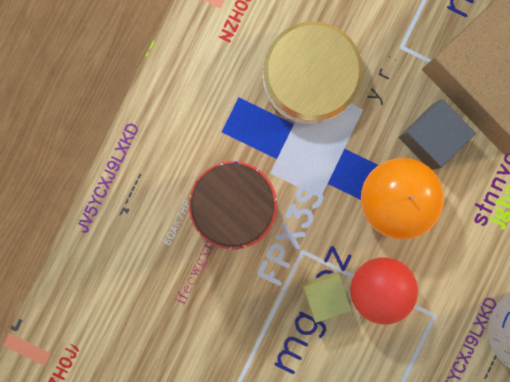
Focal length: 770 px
Question: Give me the range from the camera to the can @ (x=312, y=72).
1. 1.199 m 2. 0.651 m 3. 2.209 m
Answer: 2.

Question: I'm checking: the block @ (x=326, y=297) further than 0.34 m from the camera?
1. Yes 2. No
Answer: 1.

Question: Depth reading at the cube @ (x=437, y=135)?
1. 0.312 m 2. 1.328 m 3. 0.644 m 4. 0.151 m
Answer: 3.

Question: the depth at the spot at (x=378, y=96)?
1. 1.498 m 2. 3.270 m 3. 0.686 m
Answer: 3.

Question: Please determine how far apart the ball @ (x=384, y=290) and the cube @ (x=437, y=135) are.
1. 0.433 m 2. 0.295 m 3. 0.201 m 4. 0.137 m
Answer: 4.

Question: which one is more distant the spot at (x=219, y=196) or the spot at (x=487, y=165)
1. the spot at (x=487, y=165) 2. the spot at (x=219, y=196)
Answer: 1.

Question: Can you measure the block @ (x=326, y=297) to the can @ (x=312, y=72)?
1. 0.098 m 2. 0.190 m 3. 0.050 m
Answer: 2.

